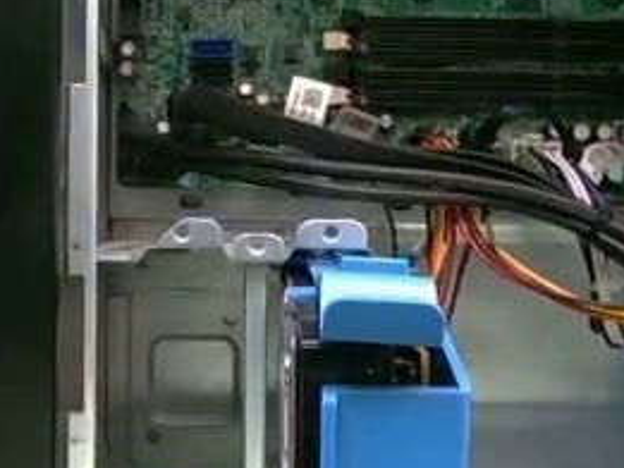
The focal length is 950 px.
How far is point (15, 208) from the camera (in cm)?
21.1
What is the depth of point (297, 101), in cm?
30.4
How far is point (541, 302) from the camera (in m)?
0.393
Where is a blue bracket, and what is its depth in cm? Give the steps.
Pixel: (390, 438)
Edges: (322, 422), (470, 410)
Size in pixels = √((470 - 322)² + (422 - 410)²) = 148 px
Real size ≈ 1.9 cm
Depth = focal length × real size / size in pixels = 950 × 1.9 / 148 = 12.2 cm
